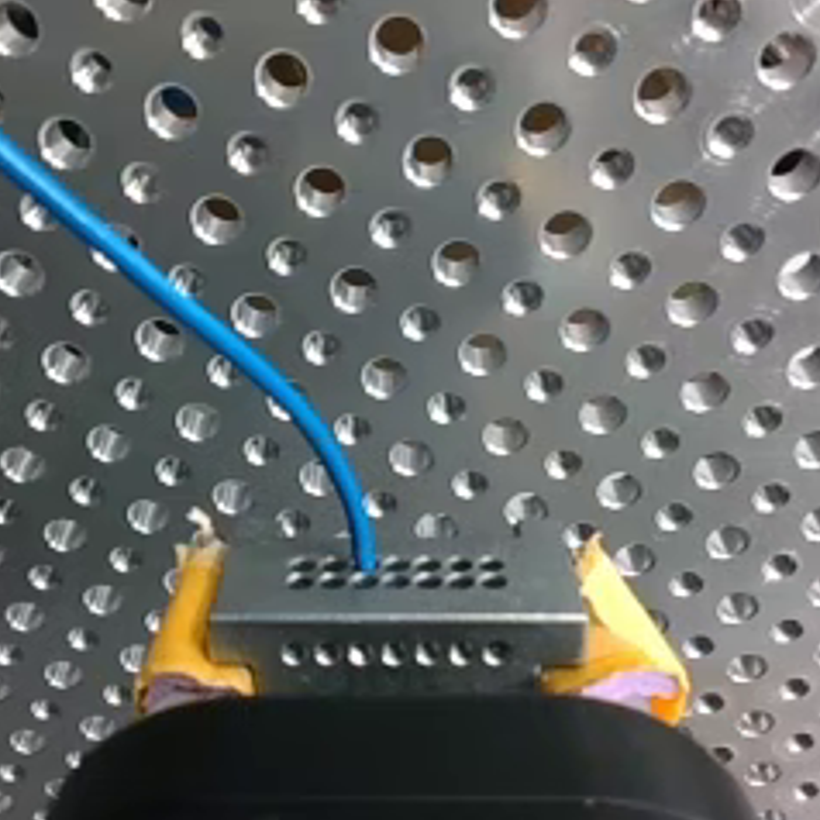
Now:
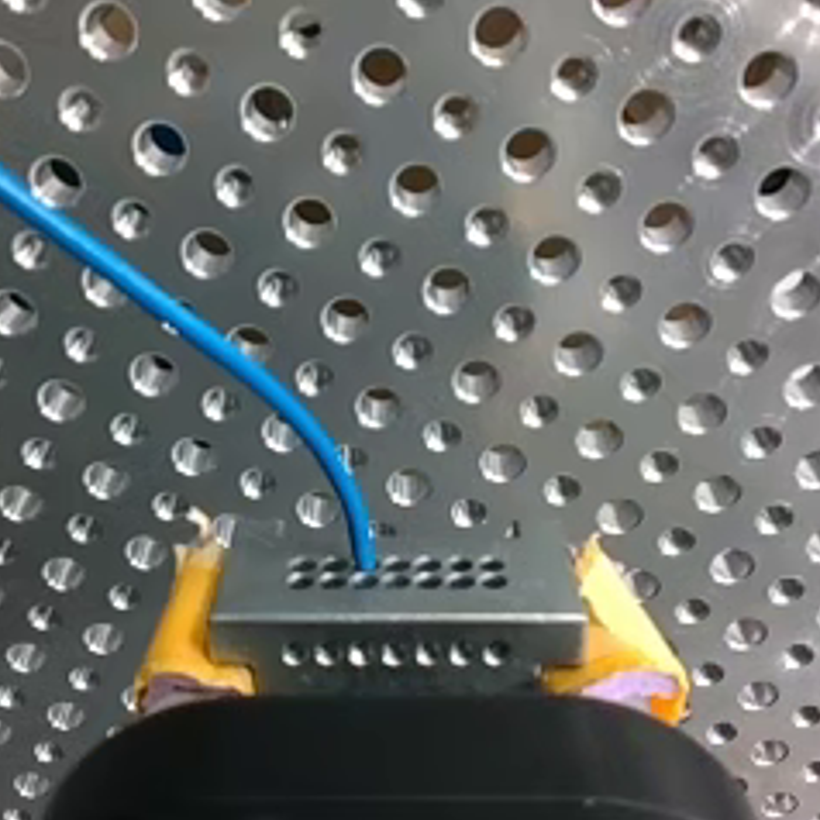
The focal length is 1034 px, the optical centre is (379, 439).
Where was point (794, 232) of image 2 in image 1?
[804, 214]
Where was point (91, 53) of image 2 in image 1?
[105, 13]
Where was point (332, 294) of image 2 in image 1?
[342, 264]
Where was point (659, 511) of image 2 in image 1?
[658, 487]
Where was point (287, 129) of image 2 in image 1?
[301, 96]
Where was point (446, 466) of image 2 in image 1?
[449, 438]
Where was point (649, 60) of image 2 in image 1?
[668, 37]
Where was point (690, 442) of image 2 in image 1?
[692, 420]
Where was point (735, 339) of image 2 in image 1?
[741, 318]
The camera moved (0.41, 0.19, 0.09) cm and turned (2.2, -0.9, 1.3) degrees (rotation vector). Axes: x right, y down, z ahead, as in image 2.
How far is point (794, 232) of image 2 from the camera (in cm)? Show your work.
Match in image 1: (804, 214)
Lens distortion: small
Without the rotation = (804, 214) rotated by (-2.2, 0.9, -1.3) degrees = (815, 244)
Shift in x = 815 - 794 = 21 px
Pixels from centre = 815 - 379 = 436 px
Depth = (focal length × move right - pixels from centre × move ahead) / shift = (1034 × 0.41 - 436 × 0.09) / 21 = (423.94 - 39.24) / 21 = 384.7 / 21 = 18.3 cm
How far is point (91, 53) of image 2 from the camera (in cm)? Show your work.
Match in image 1: (105, 13)
Lens distortion: small
Without the rotation = (105, 13) rotated by (-2.2, 0.9, -1.3) degrees = (117, 66)
Shift in x = 117 - 91 = 26 px
Pixels from centre = 117 - 379 = -262 px
Depth = (focal length × move right - pixels from centre × move ahead) / shift = (1034 × 0.41 - (-262) × 0.09) / 26 = (423.94 - (-23.58)) / 26 = 447.52 / 26 = 17.2 cm
